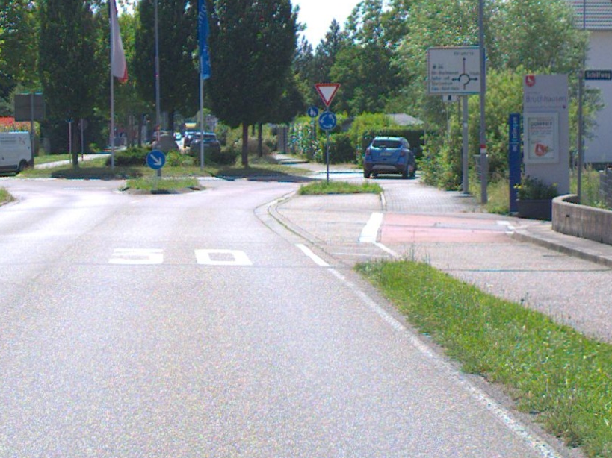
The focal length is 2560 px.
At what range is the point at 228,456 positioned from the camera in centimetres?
1164

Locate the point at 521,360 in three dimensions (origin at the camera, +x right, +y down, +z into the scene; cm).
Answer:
(136, 83, 1630)

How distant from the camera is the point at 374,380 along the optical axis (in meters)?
15.3

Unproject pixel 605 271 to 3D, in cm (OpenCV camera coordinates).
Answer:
(326, 46, 2807)

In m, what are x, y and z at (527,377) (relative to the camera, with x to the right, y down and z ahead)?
(1.29, 0.86, 15.11)

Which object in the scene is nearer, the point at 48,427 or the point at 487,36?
the point at 48,427

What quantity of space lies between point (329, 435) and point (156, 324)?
22.8 feet

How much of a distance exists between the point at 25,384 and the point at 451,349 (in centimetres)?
387

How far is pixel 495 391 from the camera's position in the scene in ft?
48.3

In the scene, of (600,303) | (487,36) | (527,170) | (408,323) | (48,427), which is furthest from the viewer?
(487,36)

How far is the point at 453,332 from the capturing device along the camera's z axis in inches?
749

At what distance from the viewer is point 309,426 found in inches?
508

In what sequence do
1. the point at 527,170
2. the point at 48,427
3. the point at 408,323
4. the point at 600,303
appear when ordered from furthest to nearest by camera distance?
the point at 527,170
the point at 600,303
the point at 408,323
the point at 48,427

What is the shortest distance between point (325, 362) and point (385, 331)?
2.83 meters

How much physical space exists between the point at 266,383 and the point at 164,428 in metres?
2.41

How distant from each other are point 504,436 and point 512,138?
2330 inches

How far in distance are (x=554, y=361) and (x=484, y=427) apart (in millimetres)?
3721

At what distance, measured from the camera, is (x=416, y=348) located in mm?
17646

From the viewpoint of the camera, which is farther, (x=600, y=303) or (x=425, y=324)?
(x=600, y=303)

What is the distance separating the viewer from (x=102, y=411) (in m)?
13.4

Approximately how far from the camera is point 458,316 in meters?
19.9

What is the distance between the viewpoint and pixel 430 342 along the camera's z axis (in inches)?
718
